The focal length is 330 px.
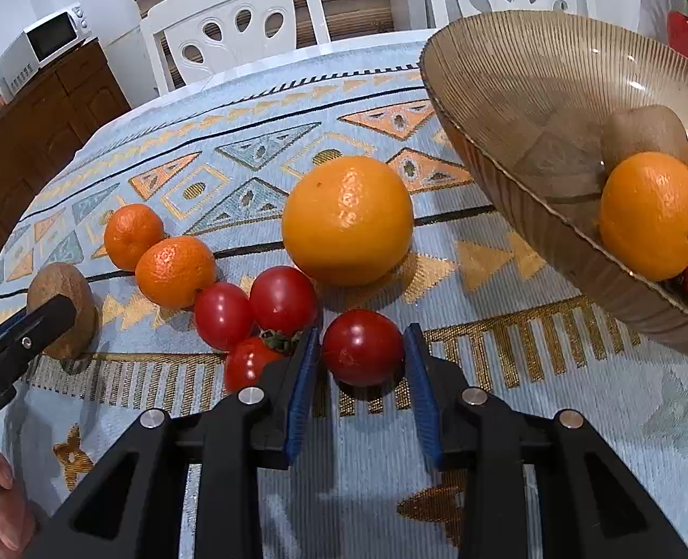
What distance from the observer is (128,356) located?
15.2 cm

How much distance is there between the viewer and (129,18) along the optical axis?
106.6 cm

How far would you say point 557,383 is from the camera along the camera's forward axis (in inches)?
4.14

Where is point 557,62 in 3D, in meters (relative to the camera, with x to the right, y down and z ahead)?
(0.160, -0.159, 0.168)

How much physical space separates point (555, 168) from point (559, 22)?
0.133 m

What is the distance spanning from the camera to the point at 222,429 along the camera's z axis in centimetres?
6.7

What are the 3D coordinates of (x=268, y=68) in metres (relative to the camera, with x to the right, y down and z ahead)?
(-0.102, -0.275, 0.362)

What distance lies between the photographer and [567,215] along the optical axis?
142 mm

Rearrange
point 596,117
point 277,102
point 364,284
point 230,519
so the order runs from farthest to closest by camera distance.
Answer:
point 277,102
point 596,117
point 364,284
point 230,519

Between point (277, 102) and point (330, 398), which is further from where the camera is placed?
point (277, 102)

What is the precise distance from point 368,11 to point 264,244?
5.457ft

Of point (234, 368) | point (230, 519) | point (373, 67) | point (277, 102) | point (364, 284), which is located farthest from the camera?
point (373, 67)

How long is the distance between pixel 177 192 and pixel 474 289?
8.41 inches

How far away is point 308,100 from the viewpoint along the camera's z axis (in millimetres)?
247

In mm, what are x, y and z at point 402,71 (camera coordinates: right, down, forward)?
(52, -188, 254)

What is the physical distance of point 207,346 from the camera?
0.485 ft

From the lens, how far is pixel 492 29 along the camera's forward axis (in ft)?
0.509

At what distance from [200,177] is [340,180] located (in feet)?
0.499

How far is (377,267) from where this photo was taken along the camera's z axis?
128 millimetres

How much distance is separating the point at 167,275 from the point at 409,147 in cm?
15.7

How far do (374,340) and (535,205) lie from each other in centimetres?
6.7

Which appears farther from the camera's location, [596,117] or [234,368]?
[596,117]

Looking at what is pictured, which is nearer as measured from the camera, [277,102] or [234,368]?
[234,368]
